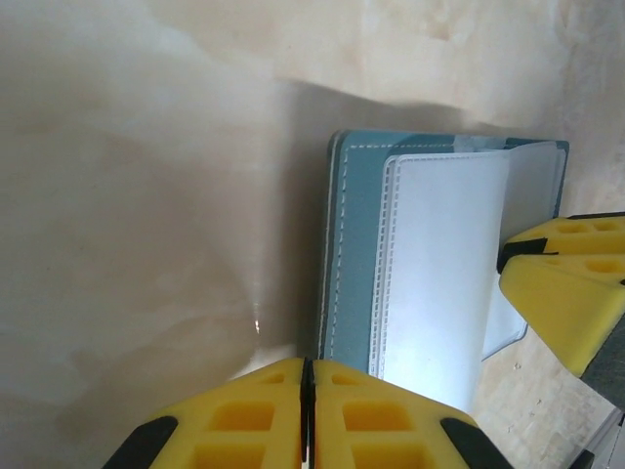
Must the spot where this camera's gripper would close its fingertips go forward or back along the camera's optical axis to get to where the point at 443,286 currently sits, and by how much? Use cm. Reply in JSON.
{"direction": "forward", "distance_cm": 2.4}

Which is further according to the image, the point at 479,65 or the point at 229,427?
the point at 479,65

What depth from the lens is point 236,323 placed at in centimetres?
9.2

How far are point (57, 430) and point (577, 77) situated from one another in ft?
0.772

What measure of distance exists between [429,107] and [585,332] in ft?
0.283

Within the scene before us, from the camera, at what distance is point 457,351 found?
13.2 cm

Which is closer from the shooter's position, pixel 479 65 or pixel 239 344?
pixel 239 344

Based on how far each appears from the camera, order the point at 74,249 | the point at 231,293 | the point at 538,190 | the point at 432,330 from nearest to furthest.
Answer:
the point at 74,249 < the point at 231,293 < the point at 432,330 < the point at 538,190

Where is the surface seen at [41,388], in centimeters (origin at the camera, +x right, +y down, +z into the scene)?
(-4.8, 2.7, 6.9)

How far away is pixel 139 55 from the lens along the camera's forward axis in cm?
6.5

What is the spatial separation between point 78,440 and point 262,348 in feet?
0.141

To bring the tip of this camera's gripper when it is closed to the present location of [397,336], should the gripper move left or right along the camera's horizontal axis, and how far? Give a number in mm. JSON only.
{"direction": "right", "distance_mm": 25}

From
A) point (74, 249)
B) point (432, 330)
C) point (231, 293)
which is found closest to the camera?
point (74, 249)

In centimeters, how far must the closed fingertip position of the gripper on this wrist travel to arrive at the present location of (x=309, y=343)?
1.6

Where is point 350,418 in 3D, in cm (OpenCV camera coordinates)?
(0.8, 3.3, 7.0)

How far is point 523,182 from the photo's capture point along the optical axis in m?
0.157

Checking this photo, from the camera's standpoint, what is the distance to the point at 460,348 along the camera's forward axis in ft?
0.436

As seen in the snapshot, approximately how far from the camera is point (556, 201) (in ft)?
0.588

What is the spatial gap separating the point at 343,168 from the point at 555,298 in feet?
0.311

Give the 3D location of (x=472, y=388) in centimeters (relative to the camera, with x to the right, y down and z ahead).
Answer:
(6.5, 5.9, 14.9)

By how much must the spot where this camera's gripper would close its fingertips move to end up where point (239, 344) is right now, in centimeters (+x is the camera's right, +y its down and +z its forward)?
(-1.7, -0.8, 0.1)

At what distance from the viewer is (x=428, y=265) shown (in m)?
0.110

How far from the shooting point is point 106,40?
0.203ft

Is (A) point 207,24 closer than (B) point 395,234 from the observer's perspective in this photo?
Yes

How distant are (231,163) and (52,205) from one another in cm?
3.4

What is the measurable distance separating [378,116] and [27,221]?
0.273ft

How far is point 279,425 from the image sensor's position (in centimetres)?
6.1
